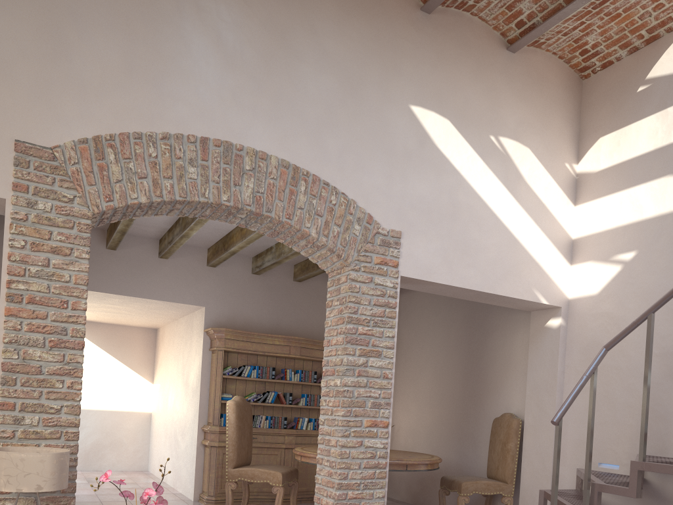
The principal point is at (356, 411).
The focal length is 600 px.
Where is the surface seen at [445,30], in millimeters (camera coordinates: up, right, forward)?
(3071, 719, 4803)

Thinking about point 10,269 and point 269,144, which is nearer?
point 10,269

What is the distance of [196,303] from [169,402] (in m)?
2.02

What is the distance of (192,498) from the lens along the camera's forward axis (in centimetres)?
687

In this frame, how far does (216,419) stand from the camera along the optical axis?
21.8 feet

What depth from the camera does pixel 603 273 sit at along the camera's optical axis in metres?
5.26

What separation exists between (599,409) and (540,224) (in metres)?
1.74

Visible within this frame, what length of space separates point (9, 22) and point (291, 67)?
5.65 feet

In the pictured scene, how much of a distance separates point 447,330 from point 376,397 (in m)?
2.90

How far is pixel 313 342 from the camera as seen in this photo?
7.14 m

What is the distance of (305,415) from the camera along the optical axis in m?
7.44

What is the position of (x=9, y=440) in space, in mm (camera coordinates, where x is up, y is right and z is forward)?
(-163, -1992, 3418)

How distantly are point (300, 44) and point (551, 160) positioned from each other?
2492 millimetres

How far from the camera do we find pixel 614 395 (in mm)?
5092

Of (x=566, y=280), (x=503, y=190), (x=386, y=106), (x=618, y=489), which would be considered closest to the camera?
(x=618, y=489)

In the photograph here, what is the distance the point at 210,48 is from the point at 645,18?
3.47m

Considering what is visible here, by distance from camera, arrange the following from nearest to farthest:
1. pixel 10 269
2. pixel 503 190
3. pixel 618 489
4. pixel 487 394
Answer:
pixel 10 269 < pixel 618 489 < pixel 503 190 < pixel 487 394

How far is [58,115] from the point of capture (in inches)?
137

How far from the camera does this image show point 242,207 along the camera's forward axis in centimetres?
403

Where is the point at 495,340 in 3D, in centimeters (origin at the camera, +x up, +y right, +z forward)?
(77, 150, 644)

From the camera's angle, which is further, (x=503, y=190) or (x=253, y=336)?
(x=253, y=336)

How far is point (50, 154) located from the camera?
11.4 ft

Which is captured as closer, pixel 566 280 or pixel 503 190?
pixel 503 190
